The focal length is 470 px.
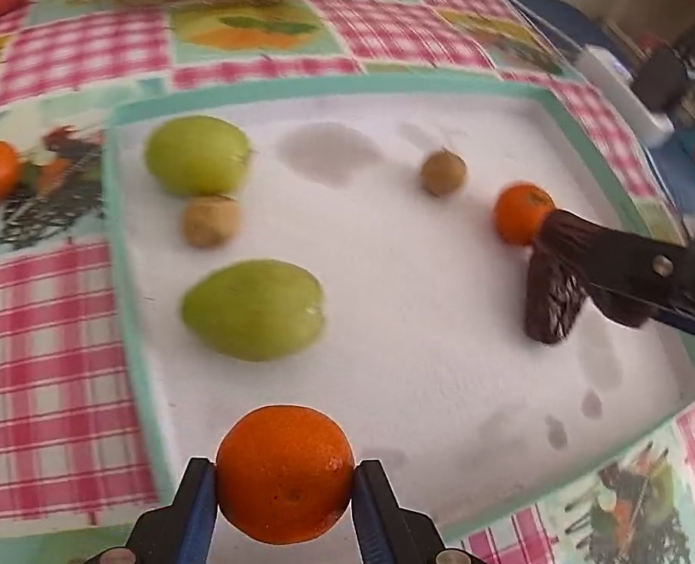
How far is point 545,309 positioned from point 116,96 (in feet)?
0.873

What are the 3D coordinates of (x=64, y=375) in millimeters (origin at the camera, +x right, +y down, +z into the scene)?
(-116, 36, 166)

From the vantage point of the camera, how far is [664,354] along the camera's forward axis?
249mm

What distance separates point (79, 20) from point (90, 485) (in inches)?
13.86

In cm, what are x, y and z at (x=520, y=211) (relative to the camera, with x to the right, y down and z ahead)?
(9.0, -3.8, 23.3)

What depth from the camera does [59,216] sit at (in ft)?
0.667

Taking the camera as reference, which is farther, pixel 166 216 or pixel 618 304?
pixel 166 216

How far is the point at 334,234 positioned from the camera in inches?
8.95

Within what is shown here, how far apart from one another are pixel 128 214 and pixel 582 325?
0.242m

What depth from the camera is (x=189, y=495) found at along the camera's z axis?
91 mm

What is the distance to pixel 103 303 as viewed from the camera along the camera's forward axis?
0.186 metres

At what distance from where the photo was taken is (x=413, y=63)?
1.049 feet

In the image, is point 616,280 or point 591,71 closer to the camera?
point 616,280

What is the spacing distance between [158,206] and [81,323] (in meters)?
0.069

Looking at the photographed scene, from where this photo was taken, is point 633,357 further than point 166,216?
Yes

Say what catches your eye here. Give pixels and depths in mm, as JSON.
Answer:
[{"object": "tangerine", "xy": [284, 473], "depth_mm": 107}]

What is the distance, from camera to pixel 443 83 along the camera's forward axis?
0.280 m

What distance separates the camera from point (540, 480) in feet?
0.621
